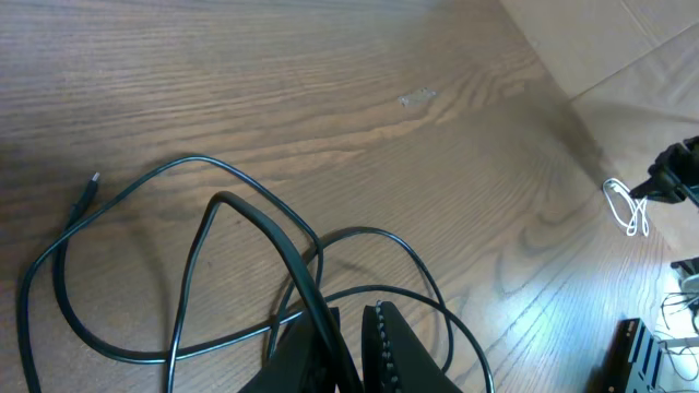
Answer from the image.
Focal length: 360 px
Q1. Estimate depth: point (540, 306).
A1. 0.434 m

Q2. Estimate depth: point (449, 56).
A2. 0.569 m

Q3. Estimate depth: point (12, 191).
A3. 0.208 m

